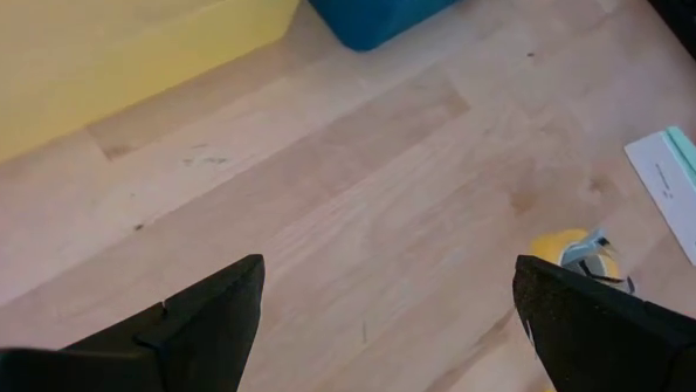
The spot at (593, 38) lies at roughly 14.8 inches from the camera.
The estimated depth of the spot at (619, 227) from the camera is 12.7 inches.
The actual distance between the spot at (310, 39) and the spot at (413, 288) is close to 7.9 inches.
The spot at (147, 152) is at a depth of 9.5 inches.
